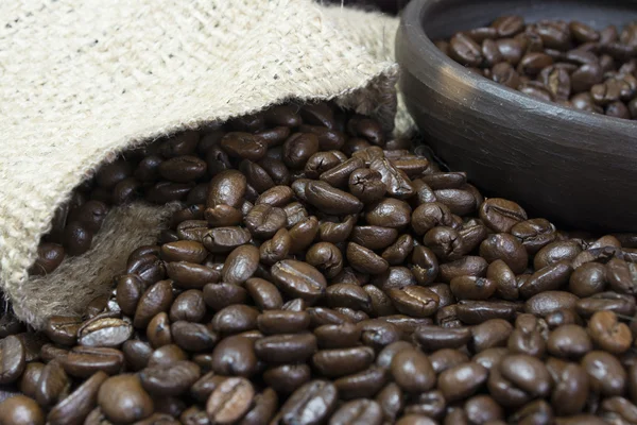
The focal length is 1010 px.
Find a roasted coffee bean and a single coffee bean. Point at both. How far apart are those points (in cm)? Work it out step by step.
Roasted coffee bean: pixel (342, 360), depth ≈ 18.1 cm
Single coffee bean: pixel (92, 361), depth ≈ 19.0 cm
Gap in the image plane ≈ 4.7 cm
Depth gap = 19.0 - 18.1 = 0.9 cm
Distance = √(gap in the image plane² + depth gap²) = √(4.7² + 0.9²) = 4.8 cm
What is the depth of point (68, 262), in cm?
21.6
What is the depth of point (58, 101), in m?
0.234
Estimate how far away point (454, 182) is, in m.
0.226
